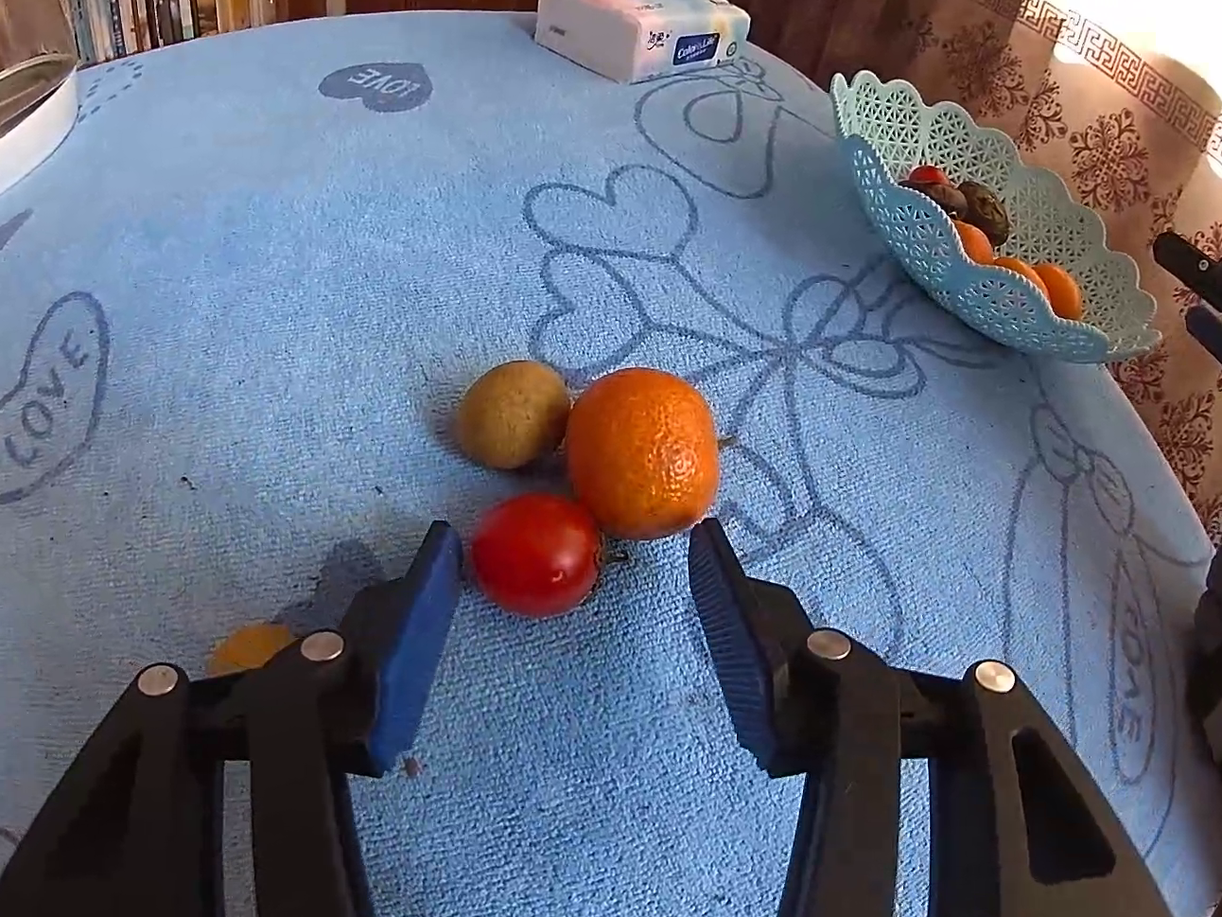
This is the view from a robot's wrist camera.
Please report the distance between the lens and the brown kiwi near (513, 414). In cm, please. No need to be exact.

13

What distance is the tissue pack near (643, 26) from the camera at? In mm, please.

289

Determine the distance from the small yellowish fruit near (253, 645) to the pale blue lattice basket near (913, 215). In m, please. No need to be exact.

0.24

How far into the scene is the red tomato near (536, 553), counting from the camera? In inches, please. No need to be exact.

4

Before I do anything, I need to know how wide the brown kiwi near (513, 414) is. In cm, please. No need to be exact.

3

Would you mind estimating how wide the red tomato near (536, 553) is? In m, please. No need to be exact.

0.03

